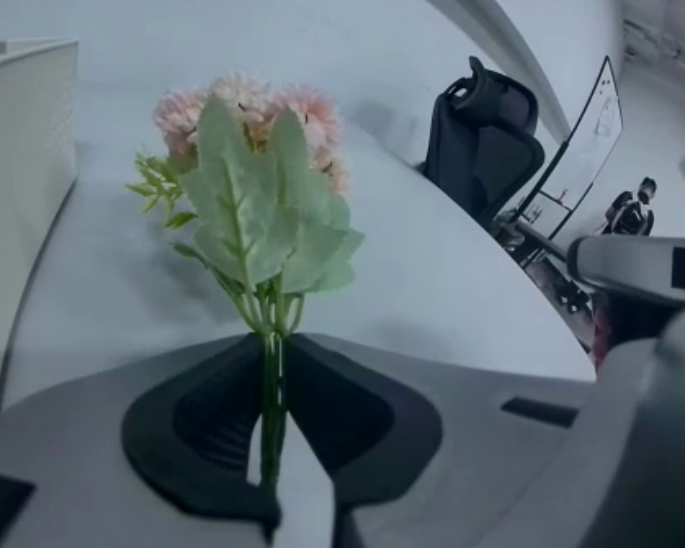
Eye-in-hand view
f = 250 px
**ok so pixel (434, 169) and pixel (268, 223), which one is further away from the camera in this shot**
Pixel (434, 169)

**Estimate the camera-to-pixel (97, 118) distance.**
21.5 centimeters

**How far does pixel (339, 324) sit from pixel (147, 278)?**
14.8 centimeters

